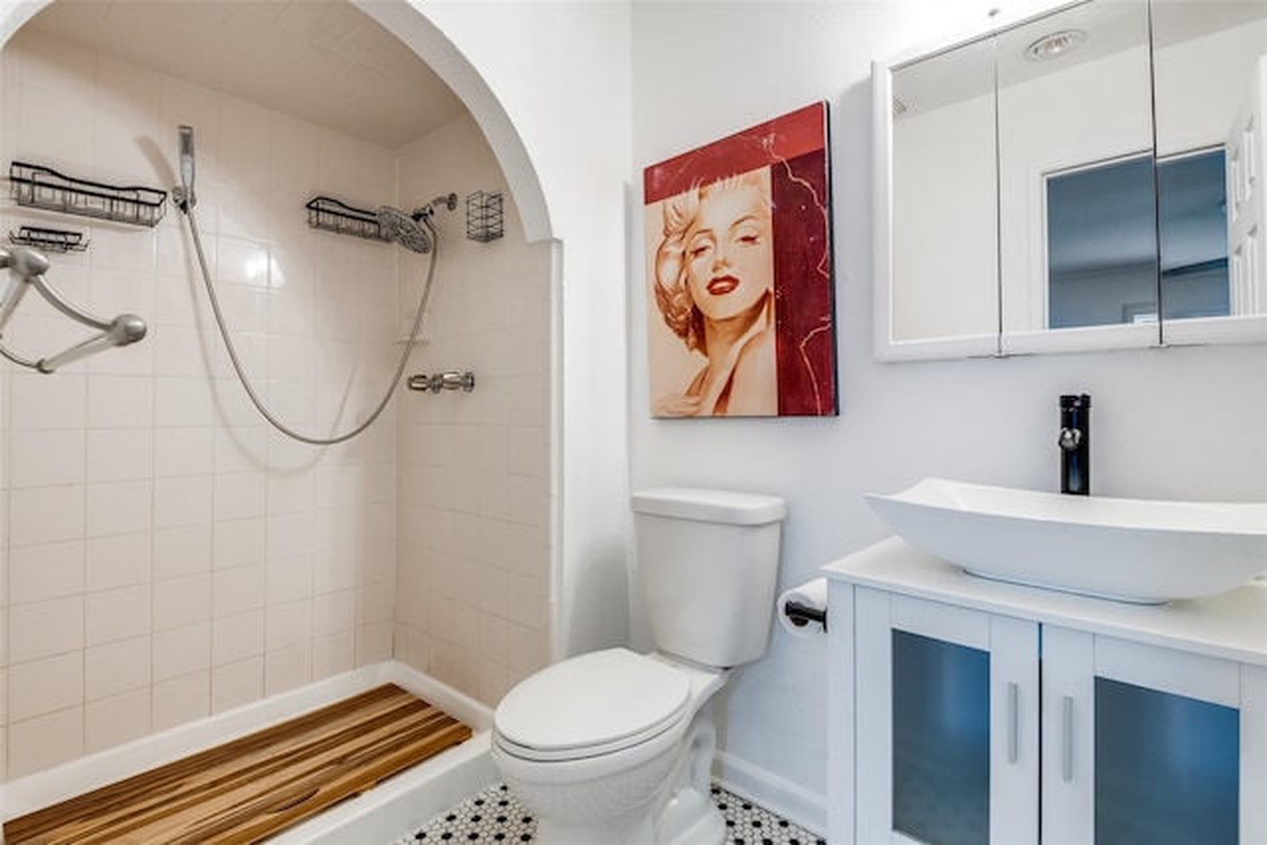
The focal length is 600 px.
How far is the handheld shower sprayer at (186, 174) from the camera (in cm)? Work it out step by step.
Endpoints: (183, 124), (184, 214)
Real size ≈ 26.4 cm
Size in the image = √((184 - 183)² + (214 - 124)²) = 90 px
Distance = focal length × real size / size in the image = 600 × 26.4 / 90 = 176.0 cm
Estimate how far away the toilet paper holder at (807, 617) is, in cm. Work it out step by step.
Endpoints: (783, 612), (826, 618)
Real size ≈ 7.9 cm
Size in the image = √((826 - 783)² + (618 - 612)²) = 43 px
Distance = focal length × real size / size in the image = 600 × 7.9 / 43 = 110.2 cm
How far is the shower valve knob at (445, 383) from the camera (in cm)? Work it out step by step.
Endpoints: (406, 383), (475, 381)
Real size ≈ 23.7 cm
Size in the image = √((475 - 406)² + (383 - 381)²) = 69 px
Distance = focal length × real size / size in the image = 600 × 23.7 / 69 = 206.1 cm
